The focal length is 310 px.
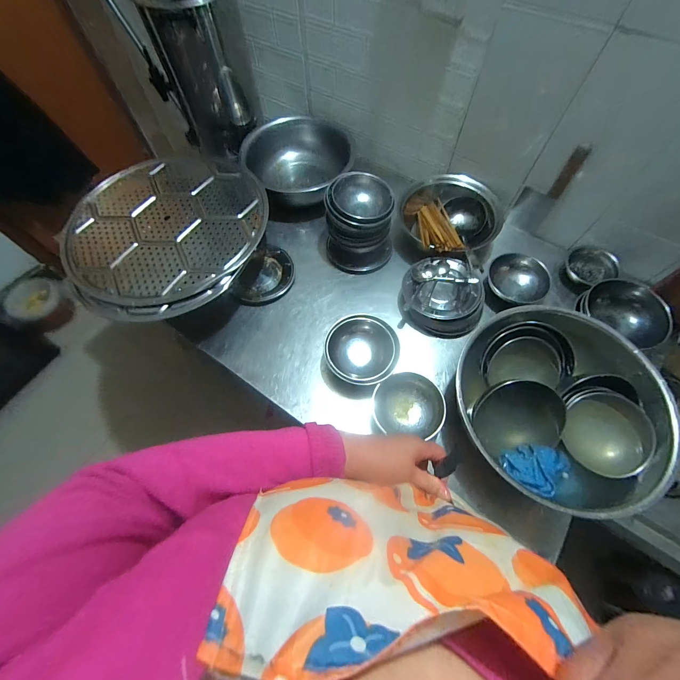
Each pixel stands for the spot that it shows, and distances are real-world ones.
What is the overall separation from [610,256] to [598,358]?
0.951ft

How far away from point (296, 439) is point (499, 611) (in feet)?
0.763

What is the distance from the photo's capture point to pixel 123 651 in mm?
126

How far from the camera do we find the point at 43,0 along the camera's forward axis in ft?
3.880

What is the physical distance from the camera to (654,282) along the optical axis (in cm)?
76.4

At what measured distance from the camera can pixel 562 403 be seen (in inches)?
22.44

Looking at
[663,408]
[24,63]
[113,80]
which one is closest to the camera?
[663,408]

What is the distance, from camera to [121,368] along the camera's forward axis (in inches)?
59.42

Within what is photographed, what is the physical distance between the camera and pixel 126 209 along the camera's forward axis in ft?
2.603

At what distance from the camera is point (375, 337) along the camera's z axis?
688mm

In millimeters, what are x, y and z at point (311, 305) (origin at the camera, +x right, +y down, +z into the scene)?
(-75, -92, 807)

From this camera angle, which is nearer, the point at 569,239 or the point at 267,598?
the point at 267,598

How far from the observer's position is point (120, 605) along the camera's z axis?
0.142 m

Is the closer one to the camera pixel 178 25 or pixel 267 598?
pixel 267 598

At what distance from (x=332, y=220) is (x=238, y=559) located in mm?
744

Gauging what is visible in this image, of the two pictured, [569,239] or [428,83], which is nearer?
[428,83]

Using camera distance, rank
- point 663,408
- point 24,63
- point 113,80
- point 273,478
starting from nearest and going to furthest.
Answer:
1. point 273,478
2. point 663,408
3. point 24,63
4. point 113,80

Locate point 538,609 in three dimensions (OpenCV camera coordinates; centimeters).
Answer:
(9.3, 12.7, 14.4)

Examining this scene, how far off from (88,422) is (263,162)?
1817 millimetres

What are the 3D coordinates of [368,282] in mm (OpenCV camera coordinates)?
(77, -155, 832)

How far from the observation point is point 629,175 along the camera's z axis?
674 mm

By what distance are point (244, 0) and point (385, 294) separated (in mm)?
825

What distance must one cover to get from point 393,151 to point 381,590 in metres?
1.059
